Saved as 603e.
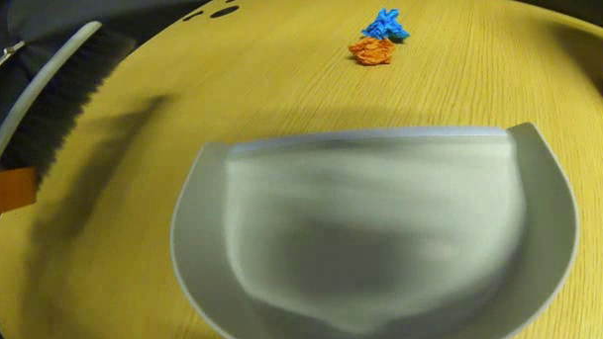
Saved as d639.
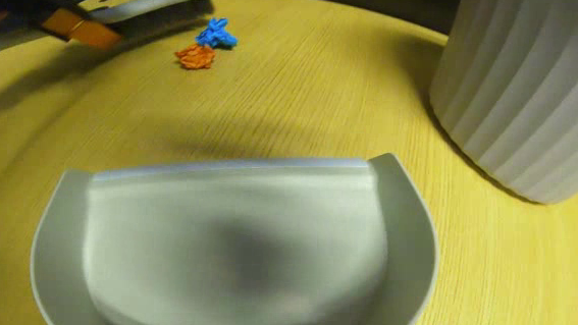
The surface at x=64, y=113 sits 26.2 centimeters from the camera.
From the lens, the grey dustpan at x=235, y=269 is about 15.4 centimeters away.
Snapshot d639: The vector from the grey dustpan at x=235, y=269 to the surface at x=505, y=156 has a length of 22.3 centimeters.
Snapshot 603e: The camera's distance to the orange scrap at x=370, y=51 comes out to 25.9 centimeters.
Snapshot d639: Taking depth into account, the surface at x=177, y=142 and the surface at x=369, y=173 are 14.0 centimeters apart.
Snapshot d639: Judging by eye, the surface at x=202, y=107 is 26.6 centimeters from the camera.
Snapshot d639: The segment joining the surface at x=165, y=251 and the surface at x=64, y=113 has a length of 21.6 centimeters.
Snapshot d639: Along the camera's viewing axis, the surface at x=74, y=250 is 14.3 centimeters out.
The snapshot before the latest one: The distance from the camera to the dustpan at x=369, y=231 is 15.9 centimeters.
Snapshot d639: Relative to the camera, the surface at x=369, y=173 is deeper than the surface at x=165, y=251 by 3.9 centimeters.
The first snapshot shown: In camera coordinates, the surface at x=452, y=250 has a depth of 14.0 centimeters.
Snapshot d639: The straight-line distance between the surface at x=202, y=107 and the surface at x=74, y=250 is 16.7 centimeters.
